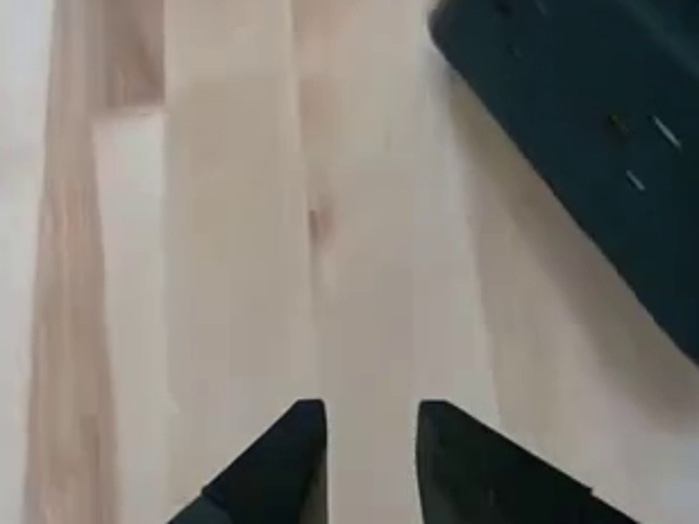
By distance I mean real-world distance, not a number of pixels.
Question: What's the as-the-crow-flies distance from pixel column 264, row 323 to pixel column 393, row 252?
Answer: 42 millimetres.

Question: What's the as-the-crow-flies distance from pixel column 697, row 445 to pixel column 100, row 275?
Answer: 174 millimetres.

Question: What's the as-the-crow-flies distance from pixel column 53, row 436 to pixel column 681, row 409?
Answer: 172 millimetres.

